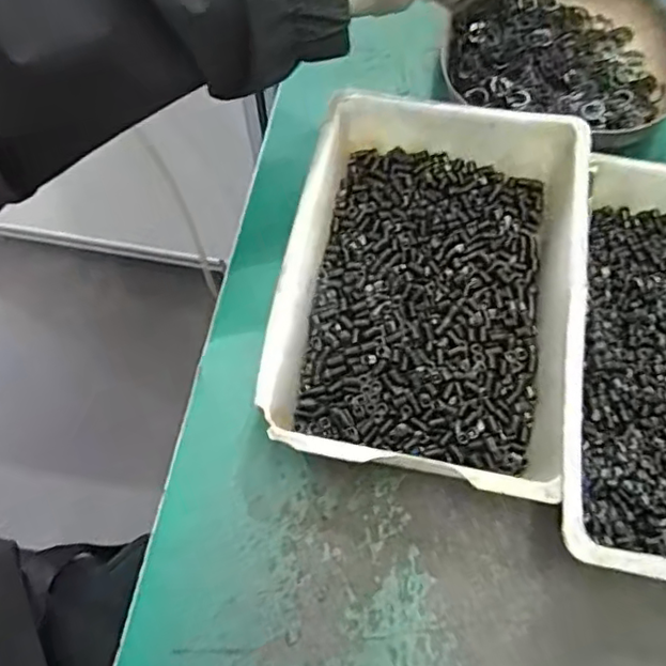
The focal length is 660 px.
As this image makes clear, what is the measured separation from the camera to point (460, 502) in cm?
31.9

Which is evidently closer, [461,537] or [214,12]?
[214,12]

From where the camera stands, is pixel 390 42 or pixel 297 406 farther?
pixel 390 42

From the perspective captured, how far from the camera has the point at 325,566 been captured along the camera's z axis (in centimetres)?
31.0

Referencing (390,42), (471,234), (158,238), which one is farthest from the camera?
(158,238)

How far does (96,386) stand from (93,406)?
0.116ft

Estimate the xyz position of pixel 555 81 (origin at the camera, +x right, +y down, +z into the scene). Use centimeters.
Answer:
(14.2, -16.0, 41.4)

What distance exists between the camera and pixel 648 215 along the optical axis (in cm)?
35.1

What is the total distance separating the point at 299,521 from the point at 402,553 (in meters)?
0.05

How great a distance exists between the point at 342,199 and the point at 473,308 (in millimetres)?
93

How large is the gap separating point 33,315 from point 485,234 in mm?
980

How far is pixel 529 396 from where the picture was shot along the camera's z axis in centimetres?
31.6

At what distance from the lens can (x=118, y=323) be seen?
1163 mm

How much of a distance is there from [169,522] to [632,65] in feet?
1.29

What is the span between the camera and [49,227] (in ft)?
3.52

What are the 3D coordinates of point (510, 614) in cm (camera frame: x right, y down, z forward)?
(8.1, 12.9, 29.9)

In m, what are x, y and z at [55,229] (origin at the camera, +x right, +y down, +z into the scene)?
(-0.451, -0.168, 1.072)

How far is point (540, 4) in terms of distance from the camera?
43.2cm

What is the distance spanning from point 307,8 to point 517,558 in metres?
0.27

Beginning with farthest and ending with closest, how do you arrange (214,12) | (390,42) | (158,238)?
(158,238)
(390,42)
(214,12)

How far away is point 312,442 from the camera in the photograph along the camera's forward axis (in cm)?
28.1

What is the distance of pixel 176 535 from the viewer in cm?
31.8

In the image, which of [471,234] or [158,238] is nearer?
[471,234]
